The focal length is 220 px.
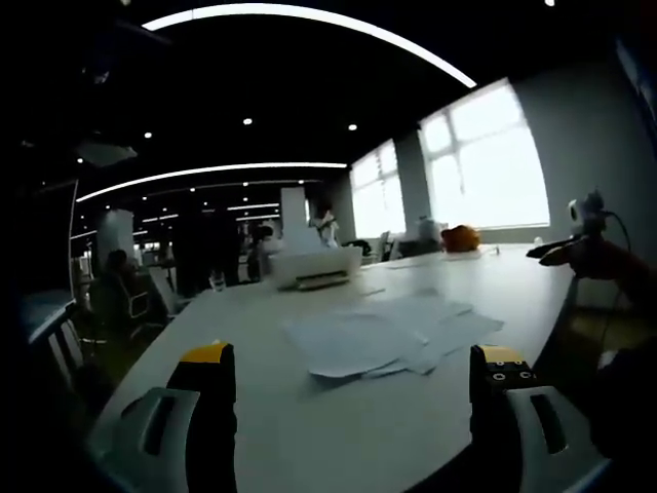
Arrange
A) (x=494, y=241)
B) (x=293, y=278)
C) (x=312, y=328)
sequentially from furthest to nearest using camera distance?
(x=494, y=241), (x=293, y=278), (x=312, y=328)

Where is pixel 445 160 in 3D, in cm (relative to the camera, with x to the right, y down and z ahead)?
(137.7, -122.5, 267.2)

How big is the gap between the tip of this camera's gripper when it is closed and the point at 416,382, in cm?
19.7

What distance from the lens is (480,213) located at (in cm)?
230.7

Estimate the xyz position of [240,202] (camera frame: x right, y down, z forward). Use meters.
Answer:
(-2.899, -1.205, 5.273)

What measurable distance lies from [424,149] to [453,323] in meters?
3.199

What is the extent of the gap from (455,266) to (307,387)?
96.1cm

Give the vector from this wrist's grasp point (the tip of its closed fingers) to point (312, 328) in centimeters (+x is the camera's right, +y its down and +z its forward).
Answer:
(-7.9, 13.7, 34.9)

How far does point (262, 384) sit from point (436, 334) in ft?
1.043

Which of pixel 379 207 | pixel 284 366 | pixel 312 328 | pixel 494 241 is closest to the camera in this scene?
pixel 284 366

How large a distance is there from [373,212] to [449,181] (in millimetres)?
1985

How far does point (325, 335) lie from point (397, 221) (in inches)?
140.27

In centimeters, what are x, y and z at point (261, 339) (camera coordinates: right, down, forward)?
(-18.9, 20.1, 41.5)

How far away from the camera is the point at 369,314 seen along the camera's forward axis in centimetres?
52.7

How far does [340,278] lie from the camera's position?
0.970 m

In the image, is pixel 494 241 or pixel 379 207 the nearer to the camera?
pixel 494 241

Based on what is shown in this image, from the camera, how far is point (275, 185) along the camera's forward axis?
5.681 metres

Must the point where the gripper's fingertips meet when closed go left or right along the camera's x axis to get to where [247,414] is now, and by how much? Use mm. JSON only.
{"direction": "left", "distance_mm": 120}

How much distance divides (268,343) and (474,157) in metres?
2.884

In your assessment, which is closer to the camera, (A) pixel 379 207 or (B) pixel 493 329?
(B) pixel 493 329

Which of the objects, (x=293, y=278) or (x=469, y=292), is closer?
(x=469, y=292)

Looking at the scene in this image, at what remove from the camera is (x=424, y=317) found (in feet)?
1.481

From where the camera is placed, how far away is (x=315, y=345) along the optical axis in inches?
15.11

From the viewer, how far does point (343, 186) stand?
547.0 centimetres

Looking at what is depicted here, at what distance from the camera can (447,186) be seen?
8.972ft

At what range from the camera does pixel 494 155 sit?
1.978 m

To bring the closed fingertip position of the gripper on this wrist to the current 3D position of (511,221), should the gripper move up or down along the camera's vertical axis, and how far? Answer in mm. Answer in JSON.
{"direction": "up", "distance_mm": 346}
